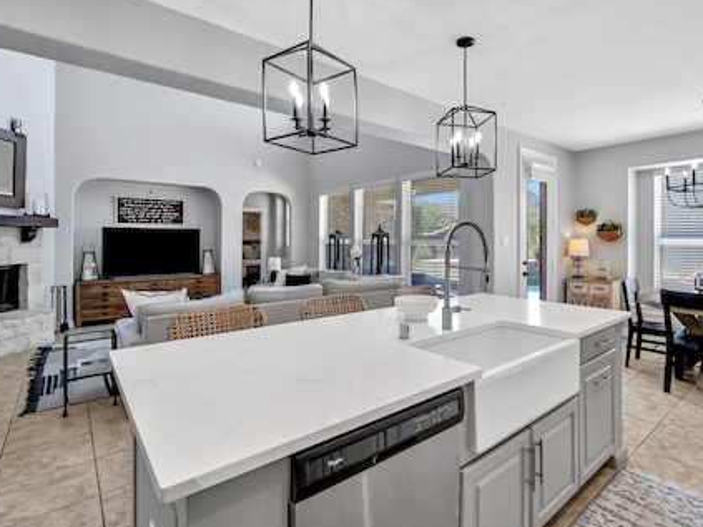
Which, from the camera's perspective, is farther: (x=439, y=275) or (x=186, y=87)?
(x=439, y=275)

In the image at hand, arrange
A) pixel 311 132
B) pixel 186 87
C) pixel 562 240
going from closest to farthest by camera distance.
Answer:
1. pixel 311 132
2. pixel 186 87
3. pixel 562 240

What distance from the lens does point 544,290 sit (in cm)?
511

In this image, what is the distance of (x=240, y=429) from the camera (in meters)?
0.97

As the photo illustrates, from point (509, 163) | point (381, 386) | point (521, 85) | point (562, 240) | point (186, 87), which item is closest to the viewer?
point (381, 386)

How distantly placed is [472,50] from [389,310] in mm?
1845

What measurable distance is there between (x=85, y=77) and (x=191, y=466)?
735 centimetres

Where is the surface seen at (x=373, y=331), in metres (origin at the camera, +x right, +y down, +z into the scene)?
(0.11, 0.30, 1.88)

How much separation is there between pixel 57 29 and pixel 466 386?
245 centimetres

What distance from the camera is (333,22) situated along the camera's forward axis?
2.39 metres

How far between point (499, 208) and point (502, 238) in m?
0.34

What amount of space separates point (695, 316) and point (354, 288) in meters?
3.03

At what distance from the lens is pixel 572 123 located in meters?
4.10

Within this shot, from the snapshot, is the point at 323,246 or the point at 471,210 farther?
the point at 323,246

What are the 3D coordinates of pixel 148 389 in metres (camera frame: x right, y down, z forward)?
(-0.56, 0.36, 1.28)

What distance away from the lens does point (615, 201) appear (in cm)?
491

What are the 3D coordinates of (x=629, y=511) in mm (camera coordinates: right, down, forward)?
(1335, 1180, 1860)

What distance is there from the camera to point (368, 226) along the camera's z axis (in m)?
6.92

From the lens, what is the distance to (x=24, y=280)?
548 centimetres

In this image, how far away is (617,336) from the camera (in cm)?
212

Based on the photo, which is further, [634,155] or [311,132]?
[634,155]

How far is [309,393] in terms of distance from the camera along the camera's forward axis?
3.83 ft

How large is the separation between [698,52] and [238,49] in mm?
3068
